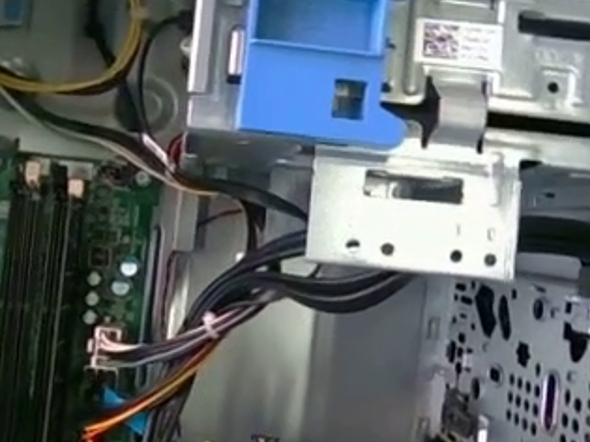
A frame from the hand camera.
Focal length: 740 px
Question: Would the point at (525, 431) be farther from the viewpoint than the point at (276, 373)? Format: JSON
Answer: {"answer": false}

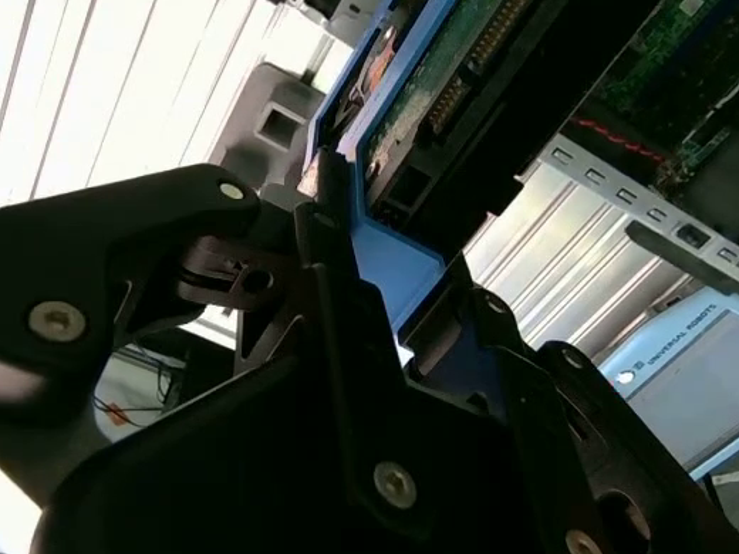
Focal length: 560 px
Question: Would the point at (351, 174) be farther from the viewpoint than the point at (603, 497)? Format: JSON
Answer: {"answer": true}

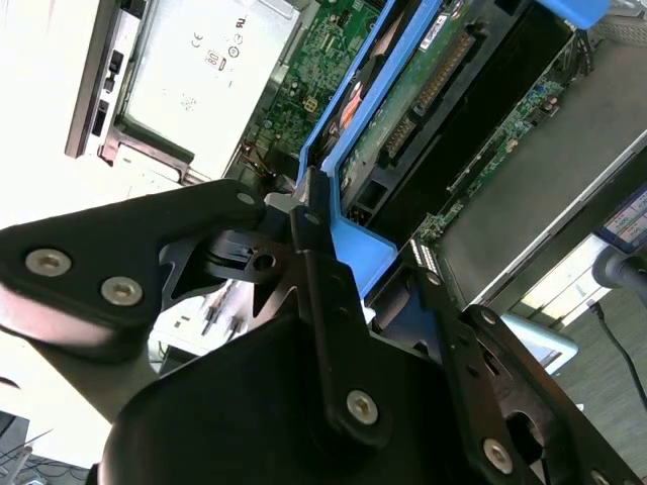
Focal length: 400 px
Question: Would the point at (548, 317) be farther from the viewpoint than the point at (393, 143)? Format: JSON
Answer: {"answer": true}

